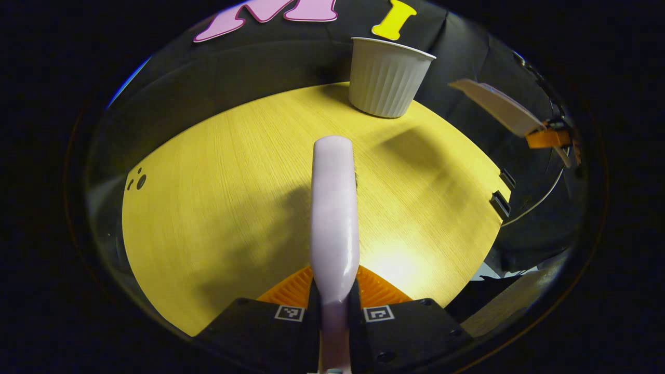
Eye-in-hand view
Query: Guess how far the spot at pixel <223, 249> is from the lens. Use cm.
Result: 17.0 centimetres.
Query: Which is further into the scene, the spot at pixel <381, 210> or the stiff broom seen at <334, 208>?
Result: The spot at pixel <381, 210>.
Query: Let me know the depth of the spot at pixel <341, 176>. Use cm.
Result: 12.0 centimetres.
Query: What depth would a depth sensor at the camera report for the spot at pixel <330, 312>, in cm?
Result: 8.2 centimetres.
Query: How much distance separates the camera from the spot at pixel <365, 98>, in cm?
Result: 29.8 centimetres.
